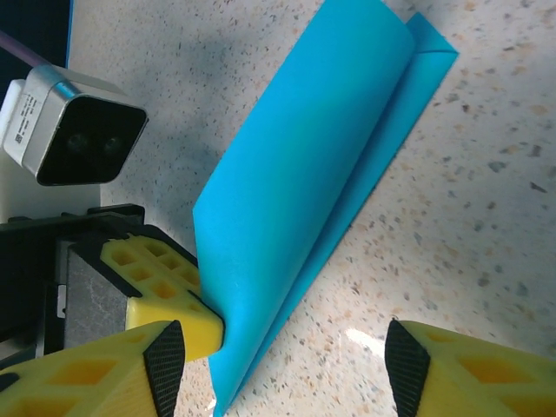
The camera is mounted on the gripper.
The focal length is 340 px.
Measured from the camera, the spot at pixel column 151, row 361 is 7 cm away.
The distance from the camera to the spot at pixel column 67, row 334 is 14 cm.
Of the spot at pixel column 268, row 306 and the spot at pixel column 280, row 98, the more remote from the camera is the spot at pixel column 268, row 306.
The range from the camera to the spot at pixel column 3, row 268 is 13 cm.
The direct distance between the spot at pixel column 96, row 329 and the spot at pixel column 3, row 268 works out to 4 cm.
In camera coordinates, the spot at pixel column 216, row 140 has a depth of 21 cm.
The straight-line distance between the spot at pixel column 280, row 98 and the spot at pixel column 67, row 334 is 13 cm.
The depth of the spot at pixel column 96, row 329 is 13 cm.
